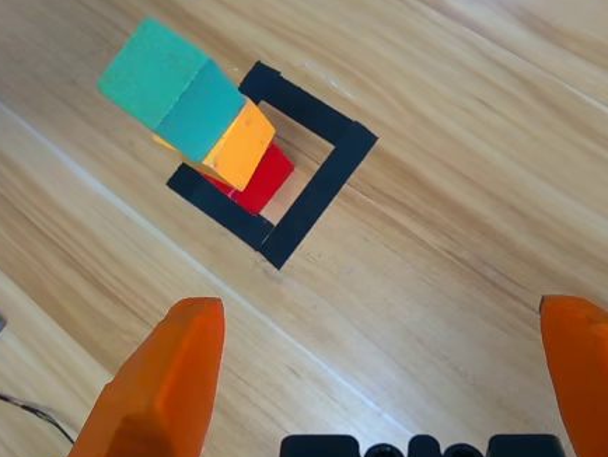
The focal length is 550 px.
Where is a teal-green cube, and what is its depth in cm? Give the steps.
Position in the image: (157, 66)
Edges: (126, 109), (178, 37)
Size in pixels = √((178 - 126)² + (109 - 37)²) = 89 px
Actual size ≈ 3.9 cm
Depth = focal length × actual size / size in pixels = 550 × 3.9 / 89 = 24.1 cm
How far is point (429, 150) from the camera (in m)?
0.33
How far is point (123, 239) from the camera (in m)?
0.37
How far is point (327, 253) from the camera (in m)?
0.34
